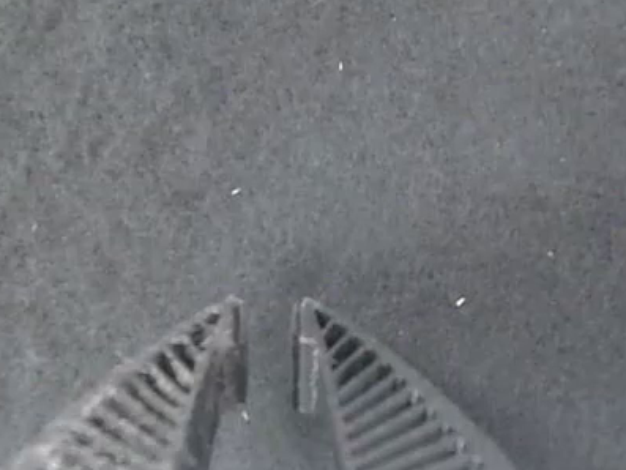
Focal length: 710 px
Give me the depth of the point at (547, 152). Report lengths in mm.
Answer: 149 mm.
From the camera, how far is the point at (142, 144) in mm?
Answer: 155 mm.
Tell me how far into the scene the point at (421, 179) sits, measured from the camera. Report lengths in mm.
Answer: 151 mm.
Check whether the distance from the camera to the point at (38, 82) is below 300 mm. True or false?
Answer: True.
Estimate how far from the lens the point at (609, 96) is. Report lengths in mm.
Answer: 149 mm.
